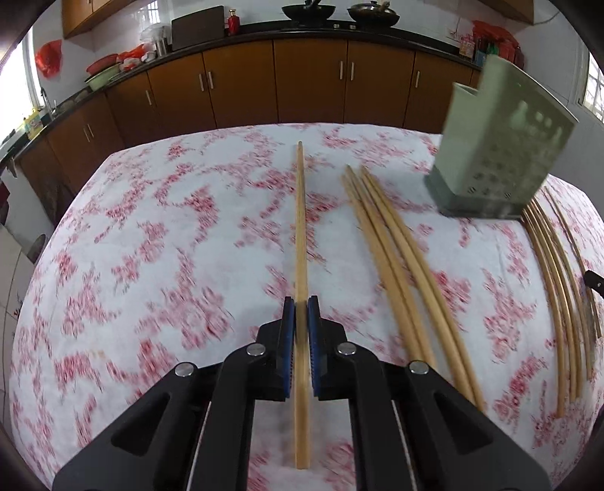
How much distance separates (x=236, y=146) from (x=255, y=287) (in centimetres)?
16.6

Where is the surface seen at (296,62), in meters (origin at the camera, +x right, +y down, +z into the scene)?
(-0.024, -0.902, 0.893)

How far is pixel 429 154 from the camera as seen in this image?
0.225 meters

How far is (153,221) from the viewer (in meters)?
0.168

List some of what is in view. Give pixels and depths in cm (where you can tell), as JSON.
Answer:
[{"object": "wooden chopstick", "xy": [301, 226], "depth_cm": 15.7}, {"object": "table", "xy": [150, 246], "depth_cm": 15.3}, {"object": "pale green perforated utensil holder", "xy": [498, 147]}]

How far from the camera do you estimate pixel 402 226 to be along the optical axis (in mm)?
157

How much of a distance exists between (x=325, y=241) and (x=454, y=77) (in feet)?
4.733

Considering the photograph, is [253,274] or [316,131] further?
[316,131]

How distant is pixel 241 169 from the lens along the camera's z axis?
0.202 meters

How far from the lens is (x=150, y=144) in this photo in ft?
0.864

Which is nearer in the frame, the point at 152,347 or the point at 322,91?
the point at 152,347

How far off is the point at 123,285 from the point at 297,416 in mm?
144

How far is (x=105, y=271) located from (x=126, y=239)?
0.113 ft

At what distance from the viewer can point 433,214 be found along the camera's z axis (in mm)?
169

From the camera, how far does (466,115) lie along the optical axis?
0.116 metres

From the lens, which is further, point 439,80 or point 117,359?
point 439,80

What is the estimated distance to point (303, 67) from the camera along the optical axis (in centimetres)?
91.5

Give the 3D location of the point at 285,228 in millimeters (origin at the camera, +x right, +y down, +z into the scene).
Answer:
(-11, -12, 160)
